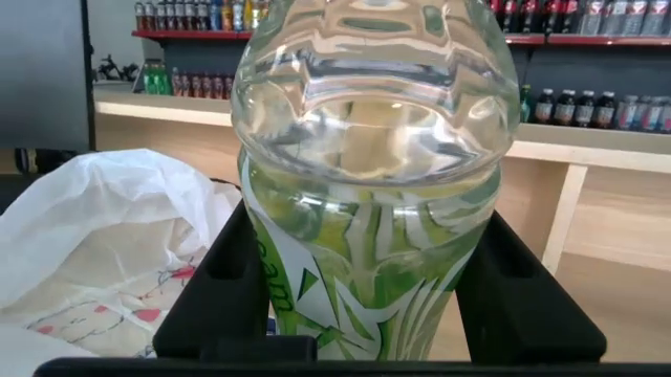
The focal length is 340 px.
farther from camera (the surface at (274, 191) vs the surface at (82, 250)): The surface at (82, 250)
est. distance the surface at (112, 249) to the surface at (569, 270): 593 mm
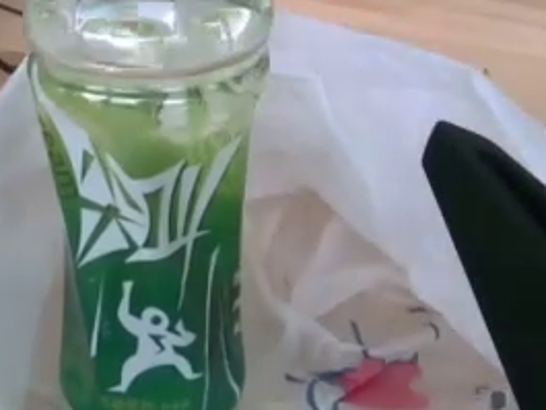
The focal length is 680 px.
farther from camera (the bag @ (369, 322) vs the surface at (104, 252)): The bag @ (369, 322)
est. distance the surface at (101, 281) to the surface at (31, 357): 72 mm
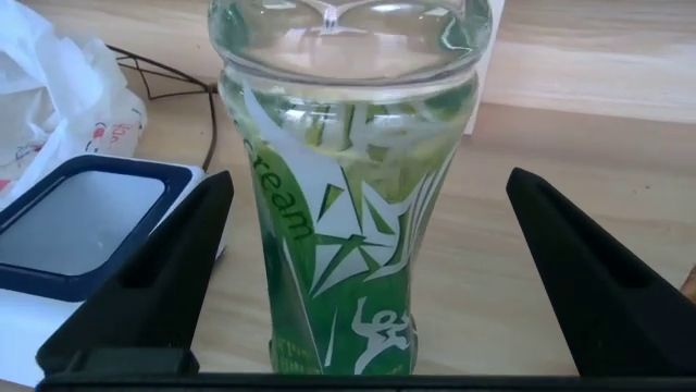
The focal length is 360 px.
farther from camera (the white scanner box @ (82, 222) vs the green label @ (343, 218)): The white scanner box
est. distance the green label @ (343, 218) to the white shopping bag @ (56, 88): 344 mm
